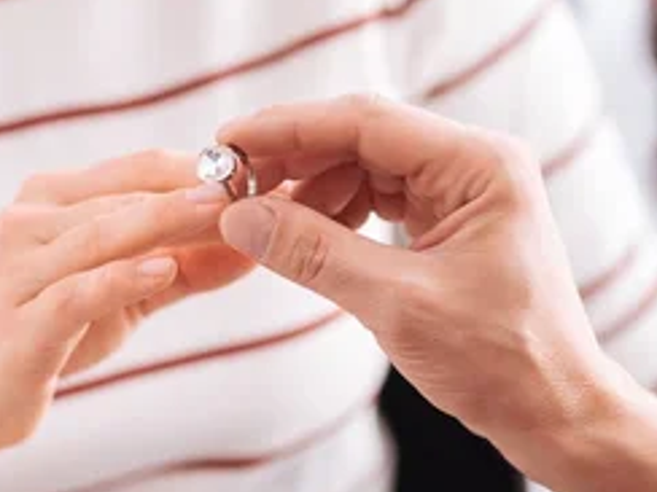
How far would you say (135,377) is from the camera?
104 cm

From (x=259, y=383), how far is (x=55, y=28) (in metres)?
0.22

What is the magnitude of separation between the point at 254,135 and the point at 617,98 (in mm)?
1355

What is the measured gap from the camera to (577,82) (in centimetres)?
114

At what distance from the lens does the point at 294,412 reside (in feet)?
3.51

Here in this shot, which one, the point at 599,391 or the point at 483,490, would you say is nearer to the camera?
the point at 599,391

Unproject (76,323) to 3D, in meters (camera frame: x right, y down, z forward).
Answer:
(-0.11, 0.03, 0.83)

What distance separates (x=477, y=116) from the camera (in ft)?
3.65

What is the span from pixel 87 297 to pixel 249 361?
25cm

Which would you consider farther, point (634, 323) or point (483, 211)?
point (634, 323)

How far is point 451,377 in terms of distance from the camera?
835mm

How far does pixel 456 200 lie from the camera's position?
86 centimetres

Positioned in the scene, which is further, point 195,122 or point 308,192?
point 195,122

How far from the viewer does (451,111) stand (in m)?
1.11

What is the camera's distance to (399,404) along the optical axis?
117cm

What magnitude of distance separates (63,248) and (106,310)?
0.03 meters

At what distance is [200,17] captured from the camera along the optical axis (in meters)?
1.07

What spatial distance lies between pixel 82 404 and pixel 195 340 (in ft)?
0.23

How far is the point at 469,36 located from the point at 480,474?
26cm

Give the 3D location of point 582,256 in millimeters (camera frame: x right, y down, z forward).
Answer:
(143, 6, 1103)

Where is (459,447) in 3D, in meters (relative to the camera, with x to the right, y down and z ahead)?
(0.08, 0.12, 1.16)
